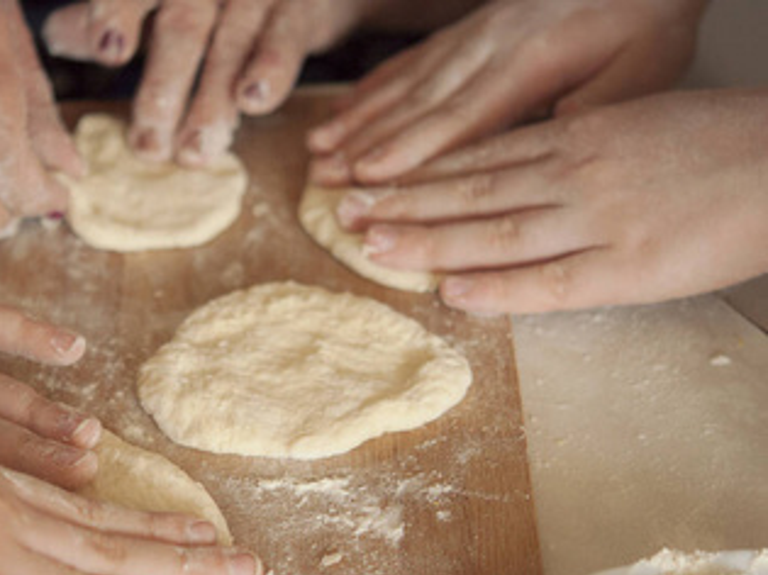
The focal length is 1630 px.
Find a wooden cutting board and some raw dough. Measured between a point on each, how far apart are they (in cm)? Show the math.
Wooden cutting board: at (310, 522), depth: about 60.0 cm
Raw dough: at (298, 373), depth: about 64.9 cm
Offset in the image plane: about 5.5 cm
Depth offset = 64.9 - 60.0 = 4.9 cm
Straight-line distance = sqrt(offset in the image plane^2 + depth offset^2) = sqrt(5.5^2 + 4.9^2) = 7.4 cm
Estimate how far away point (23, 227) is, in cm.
72.3
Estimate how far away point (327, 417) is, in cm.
62.7
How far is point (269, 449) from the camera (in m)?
0.619
